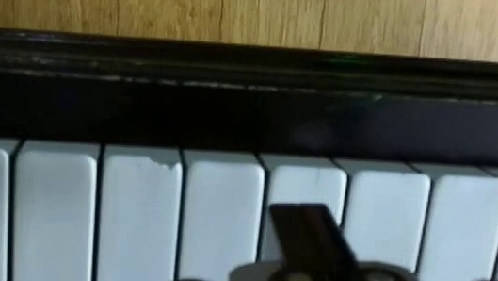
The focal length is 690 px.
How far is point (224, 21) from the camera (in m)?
0.903
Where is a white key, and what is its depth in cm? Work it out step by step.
Pixel: (56, 165)
Endpoints: (13, 257), (91, 262)
Size in the image = √((91 - 13)² + (262 - 257)²) = 78 px
Real size ≈ 2.2 cm
Depth = focal length × real size / size in the image = 690 × 2.2 / 78 = 19.5 cm
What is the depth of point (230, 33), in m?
0.907
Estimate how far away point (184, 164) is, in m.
0.192
